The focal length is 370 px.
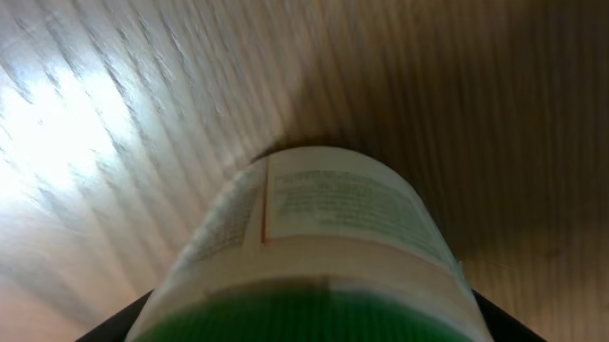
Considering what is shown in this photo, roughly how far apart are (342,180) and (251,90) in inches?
1.46

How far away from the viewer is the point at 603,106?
104mm

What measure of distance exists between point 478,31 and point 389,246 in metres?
0.06

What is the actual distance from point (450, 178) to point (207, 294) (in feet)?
0.27

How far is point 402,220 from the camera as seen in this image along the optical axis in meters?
0.08

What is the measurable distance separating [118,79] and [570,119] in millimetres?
128

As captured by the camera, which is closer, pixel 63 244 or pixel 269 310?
pixel 269 310

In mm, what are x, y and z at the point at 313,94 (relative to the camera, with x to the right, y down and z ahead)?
(3, -21, 101)

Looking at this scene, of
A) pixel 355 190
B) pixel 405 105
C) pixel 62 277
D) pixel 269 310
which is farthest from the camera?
pixel 62 277

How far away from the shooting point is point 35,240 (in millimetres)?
120

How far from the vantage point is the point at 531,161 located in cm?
11.1

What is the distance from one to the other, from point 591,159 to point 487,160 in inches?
1.29

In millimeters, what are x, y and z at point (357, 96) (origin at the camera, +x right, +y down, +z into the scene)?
(15, -20, 101)

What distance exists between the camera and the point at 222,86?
10.0cm

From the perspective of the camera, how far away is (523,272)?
5.09 inches

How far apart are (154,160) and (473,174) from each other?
0.10m

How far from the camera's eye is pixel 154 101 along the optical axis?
3.98 inches

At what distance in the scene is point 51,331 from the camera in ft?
0.45

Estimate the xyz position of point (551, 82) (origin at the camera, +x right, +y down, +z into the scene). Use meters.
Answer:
(0.068, -0.024, 0.101)

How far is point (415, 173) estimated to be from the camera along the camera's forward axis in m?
0.11

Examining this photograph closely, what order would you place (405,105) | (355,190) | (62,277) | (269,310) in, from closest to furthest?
1. (269,310)
2. (355,190)
3. (405,105)
4. (62,277)

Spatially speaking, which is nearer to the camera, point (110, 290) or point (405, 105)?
point (405, 105)

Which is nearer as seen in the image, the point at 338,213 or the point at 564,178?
the point at 338,213
